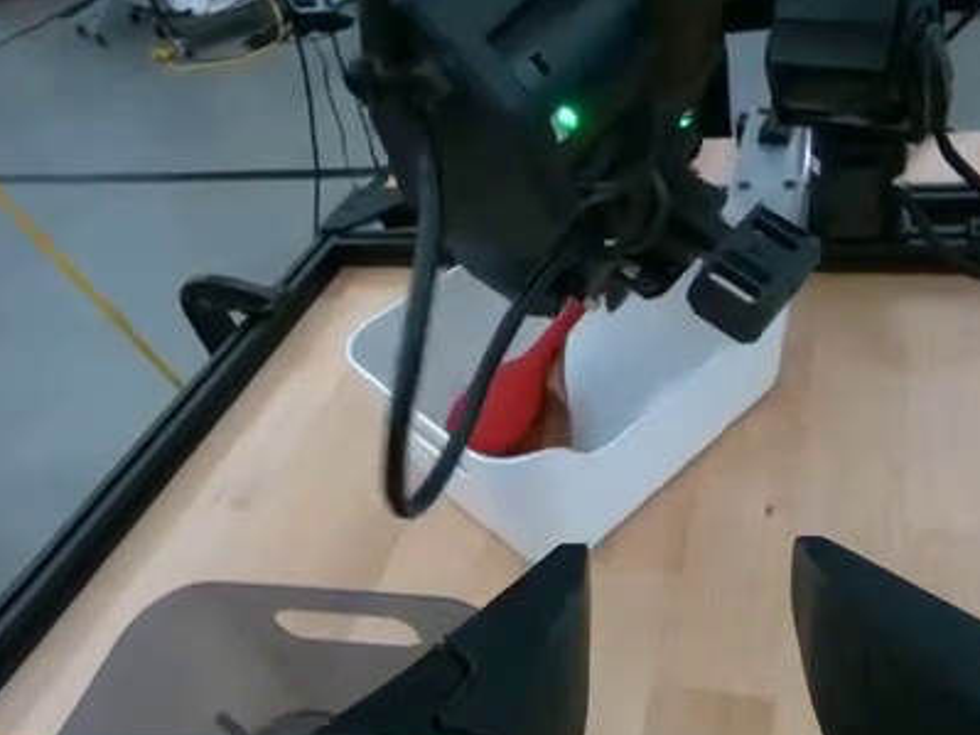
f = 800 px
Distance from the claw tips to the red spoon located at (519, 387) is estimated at 11 inches.
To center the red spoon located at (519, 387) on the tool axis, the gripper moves 2 inches left and 2 inches down.
